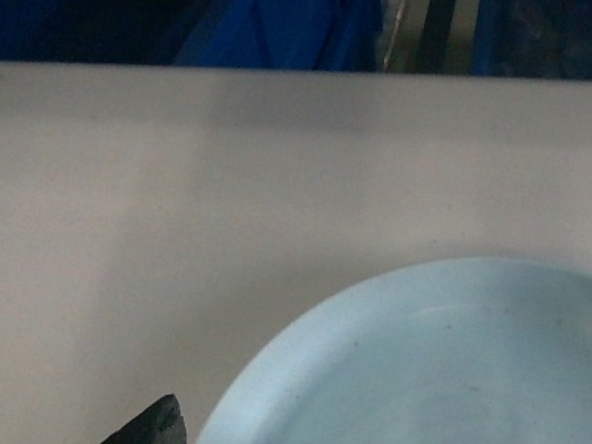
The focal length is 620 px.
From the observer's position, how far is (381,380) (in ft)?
0.64

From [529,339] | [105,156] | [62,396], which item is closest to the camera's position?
[529,339]

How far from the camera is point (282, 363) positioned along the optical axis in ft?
0.67

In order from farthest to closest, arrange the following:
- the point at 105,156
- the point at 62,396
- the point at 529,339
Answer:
the point at 105,156
the point at 62,396
the point at 529,339

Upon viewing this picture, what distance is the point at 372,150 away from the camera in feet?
0.83

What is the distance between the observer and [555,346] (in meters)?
0.19

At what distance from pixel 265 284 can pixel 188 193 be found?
57 millimetres

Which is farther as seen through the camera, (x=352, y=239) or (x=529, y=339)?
(x=352, y=239)

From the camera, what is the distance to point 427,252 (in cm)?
22.0

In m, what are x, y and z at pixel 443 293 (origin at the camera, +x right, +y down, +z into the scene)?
(0.050, 0.024, 0.203)

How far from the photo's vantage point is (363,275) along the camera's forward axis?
222mm

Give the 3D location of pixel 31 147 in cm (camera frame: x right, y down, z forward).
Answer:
(-11.7, -3.3, 29.8)

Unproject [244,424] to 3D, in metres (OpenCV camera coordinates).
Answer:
(-0.016, 0.065, 0.194)

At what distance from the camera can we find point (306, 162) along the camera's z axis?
256 millimetres

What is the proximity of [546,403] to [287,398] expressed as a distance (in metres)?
0.08

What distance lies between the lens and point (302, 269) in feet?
0.75

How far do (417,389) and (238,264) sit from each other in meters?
0.09

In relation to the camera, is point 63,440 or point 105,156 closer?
point 63,440

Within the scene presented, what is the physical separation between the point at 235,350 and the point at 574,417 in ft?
0.38

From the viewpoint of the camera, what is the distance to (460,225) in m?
0.22

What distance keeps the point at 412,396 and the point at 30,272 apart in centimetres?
16.2

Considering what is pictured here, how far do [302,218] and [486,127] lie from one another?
0.08 m
